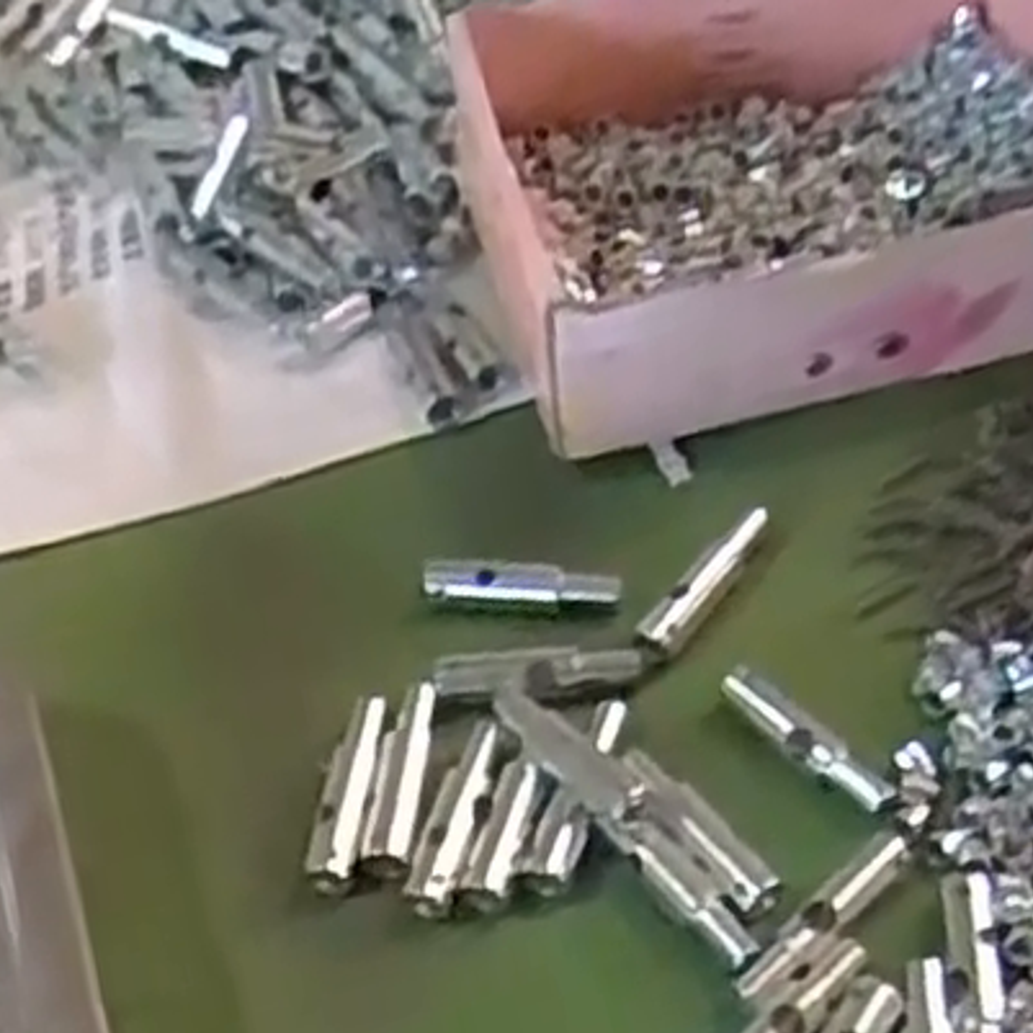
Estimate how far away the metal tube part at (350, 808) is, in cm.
40.4
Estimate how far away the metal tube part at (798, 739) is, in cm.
39.2
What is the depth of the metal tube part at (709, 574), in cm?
42.9
